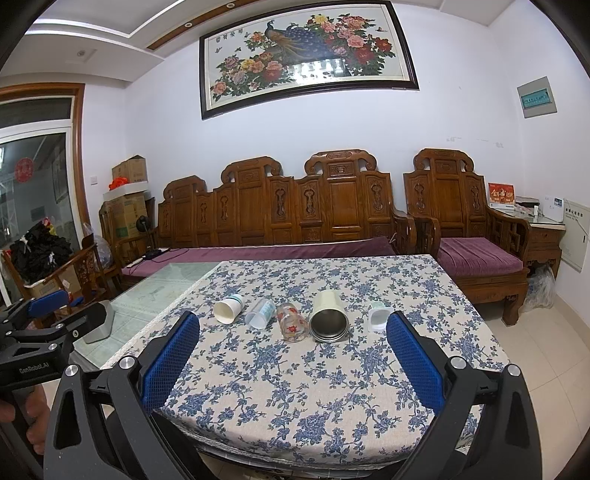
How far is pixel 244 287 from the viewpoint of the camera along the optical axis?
31.73 inches

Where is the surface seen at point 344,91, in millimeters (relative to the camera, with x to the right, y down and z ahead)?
(366, -1115, 1436)

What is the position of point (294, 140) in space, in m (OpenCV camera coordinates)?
(0.000, -0.749, 1.625)

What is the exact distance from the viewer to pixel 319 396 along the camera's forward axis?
34.2 cm

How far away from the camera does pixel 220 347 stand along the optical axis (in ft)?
1.624

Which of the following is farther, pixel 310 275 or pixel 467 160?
pixel 467 160

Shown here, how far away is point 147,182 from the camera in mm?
1944

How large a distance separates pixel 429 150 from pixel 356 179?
61.3 centimetres

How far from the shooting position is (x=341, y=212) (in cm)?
158.9

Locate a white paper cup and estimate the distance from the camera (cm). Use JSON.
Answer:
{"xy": [228, 309], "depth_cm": 58.9}

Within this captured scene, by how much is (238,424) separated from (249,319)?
0.973ft

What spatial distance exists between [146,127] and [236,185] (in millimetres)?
1371

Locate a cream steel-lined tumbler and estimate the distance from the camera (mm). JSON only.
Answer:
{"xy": [329, 316], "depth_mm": 504}

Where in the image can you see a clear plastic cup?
(260, 313)

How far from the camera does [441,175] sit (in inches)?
54.21

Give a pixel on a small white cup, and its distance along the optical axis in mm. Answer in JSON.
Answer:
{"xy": [379, 316], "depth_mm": 493}

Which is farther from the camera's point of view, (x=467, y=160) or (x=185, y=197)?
(x=185, y=197)

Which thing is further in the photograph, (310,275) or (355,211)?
(355,211)

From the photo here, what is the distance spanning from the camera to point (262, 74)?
1507 millimetres

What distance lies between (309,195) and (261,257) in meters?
0.575

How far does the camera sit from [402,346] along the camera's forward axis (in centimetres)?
9.2
